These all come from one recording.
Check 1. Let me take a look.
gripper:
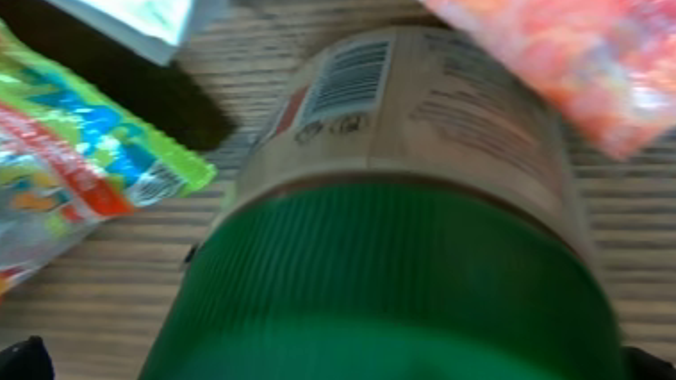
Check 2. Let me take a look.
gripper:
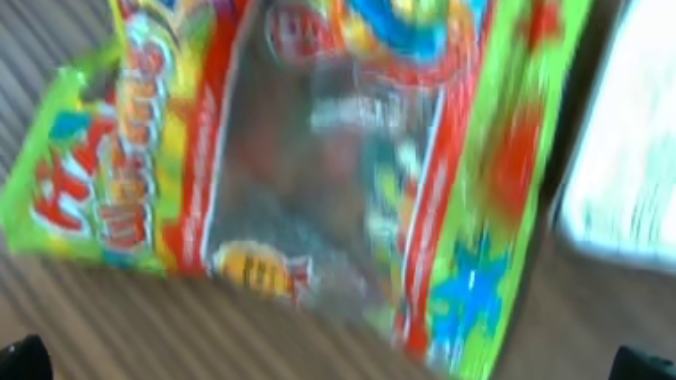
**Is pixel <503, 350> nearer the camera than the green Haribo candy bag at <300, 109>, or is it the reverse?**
the green Haribo candy bag at <300, 109>

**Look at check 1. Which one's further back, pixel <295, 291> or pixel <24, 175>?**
pixel <24, 175>

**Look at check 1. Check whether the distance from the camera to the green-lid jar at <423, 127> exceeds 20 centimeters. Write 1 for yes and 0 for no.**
0

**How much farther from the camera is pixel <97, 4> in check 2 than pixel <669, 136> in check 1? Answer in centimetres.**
7.0 centimeters

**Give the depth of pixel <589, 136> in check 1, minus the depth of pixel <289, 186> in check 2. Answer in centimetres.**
-6.5 centimeters

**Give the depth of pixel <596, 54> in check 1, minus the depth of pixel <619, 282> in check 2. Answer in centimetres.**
-9.9 centimeters

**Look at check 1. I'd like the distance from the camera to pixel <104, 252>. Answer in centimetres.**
~18.6 centimeters

